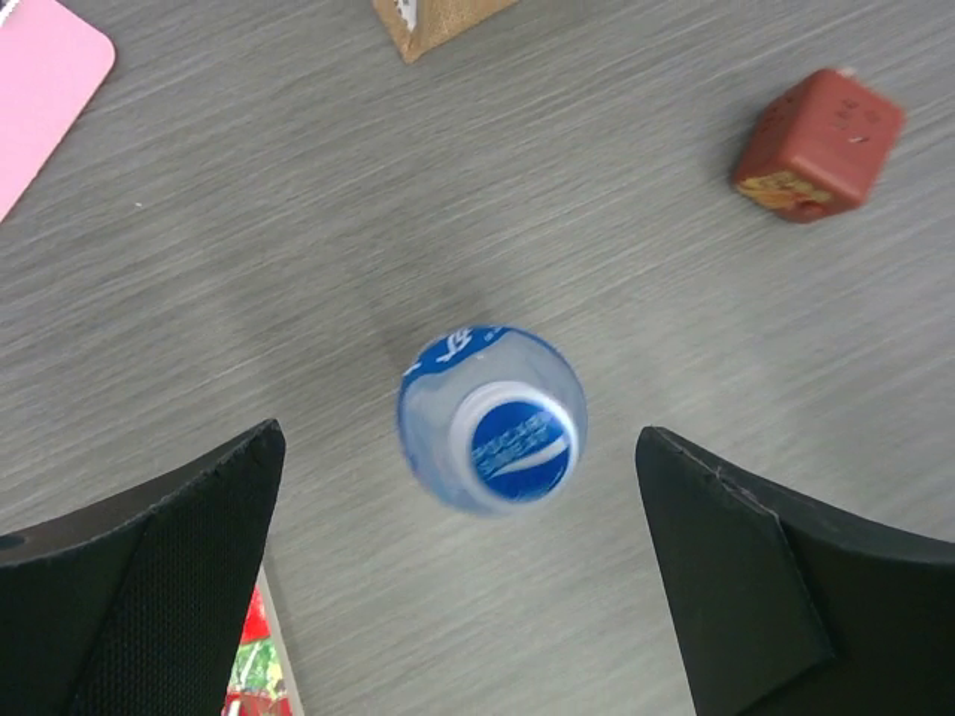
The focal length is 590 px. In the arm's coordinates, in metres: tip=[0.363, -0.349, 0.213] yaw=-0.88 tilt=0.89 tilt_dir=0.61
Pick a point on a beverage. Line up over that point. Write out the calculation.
Beverage: at (493, 403)
Where the gripper would land: (460, 426)
Offset right in the image ≈ 0.009 m
Offset up in the image ≈ 0.007 m
Image right, in the arm's axes = (cos(yaw), sin(yaw)) = (cos(-0.88), sin(-0.88)) = (0.637, -0.771)
Image up, in the arm's axes = (-sin(yaw), cos(yaw)) = (0.771, 0.637)
Move = offset right × image right + offset up × image up = 0.009 × (0.637, -0.771) + 0.007 × (0.771, 0.637) = (0.011, -0.002) m
Goal = tip + move = (0.363, -0.349) + (0.011, -0.002) = (0.374, -0.351) m
Distance to move = √(0.011² + (-0.002)²) = 0.011 m
Lined up before the move (within 0.02 m)? 0.011 < 0.02, so yes
